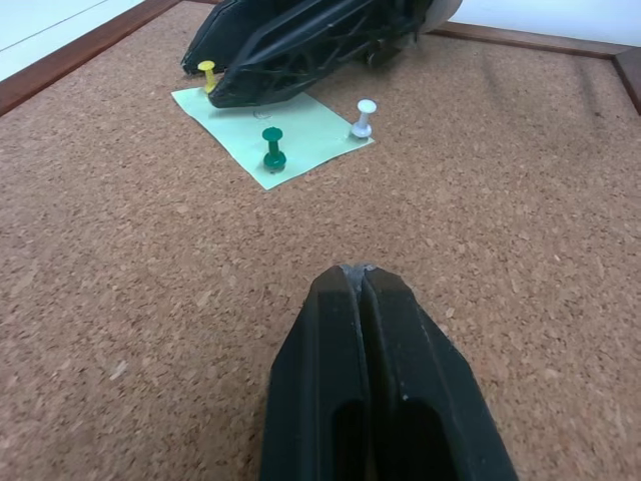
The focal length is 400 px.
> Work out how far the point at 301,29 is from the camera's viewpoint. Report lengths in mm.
150
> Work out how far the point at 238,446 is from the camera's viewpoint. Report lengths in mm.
81
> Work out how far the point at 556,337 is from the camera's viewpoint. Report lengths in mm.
100
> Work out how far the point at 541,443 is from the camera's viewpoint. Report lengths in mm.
83
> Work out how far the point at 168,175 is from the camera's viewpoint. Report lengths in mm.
136
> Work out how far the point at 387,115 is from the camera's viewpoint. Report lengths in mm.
166
